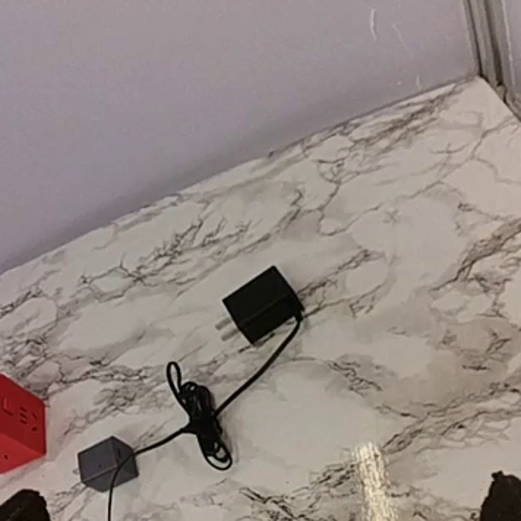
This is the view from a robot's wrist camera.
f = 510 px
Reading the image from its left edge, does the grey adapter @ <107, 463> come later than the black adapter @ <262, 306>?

no

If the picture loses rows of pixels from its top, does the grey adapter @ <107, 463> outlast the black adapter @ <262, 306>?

yes

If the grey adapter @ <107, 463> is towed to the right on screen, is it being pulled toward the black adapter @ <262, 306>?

yes

